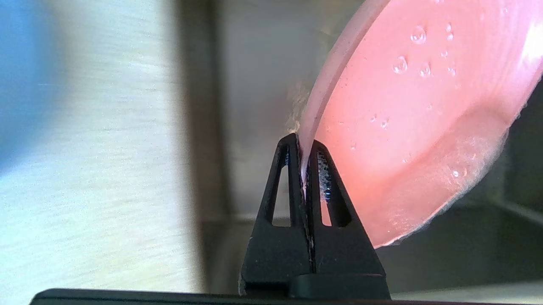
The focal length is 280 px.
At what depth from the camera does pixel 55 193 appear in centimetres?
22.9

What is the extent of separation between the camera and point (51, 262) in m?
0.240

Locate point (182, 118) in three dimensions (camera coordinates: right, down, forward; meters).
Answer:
(-0.074, -0.031, 0.227)

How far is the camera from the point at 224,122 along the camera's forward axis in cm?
43.5

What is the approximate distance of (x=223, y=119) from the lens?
434 millimetres

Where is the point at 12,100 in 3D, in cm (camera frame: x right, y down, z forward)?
(-20.3, -4.4, 21.2)

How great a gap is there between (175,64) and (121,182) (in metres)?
0.109

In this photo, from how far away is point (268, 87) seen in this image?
0.438m

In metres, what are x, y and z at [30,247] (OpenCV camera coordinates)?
(-0.209, 0.079, 0.236)

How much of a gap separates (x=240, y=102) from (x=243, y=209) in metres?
0.177

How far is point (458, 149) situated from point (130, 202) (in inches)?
10.51

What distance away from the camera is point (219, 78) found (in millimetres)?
419

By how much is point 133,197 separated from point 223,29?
0.951 ft

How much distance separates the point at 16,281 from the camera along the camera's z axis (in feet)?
0.790

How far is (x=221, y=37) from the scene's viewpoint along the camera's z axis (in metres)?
0.412

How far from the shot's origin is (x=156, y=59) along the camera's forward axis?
0.706 feet

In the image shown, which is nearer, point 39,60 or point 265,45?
point 39,60

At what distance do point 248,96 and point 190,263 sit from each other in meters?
0.268

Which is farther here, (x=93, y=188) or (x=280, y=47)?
(x=280, y=47)

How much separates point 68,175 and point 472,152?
1.049 feet

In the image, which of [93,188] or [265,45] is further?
[265,45]
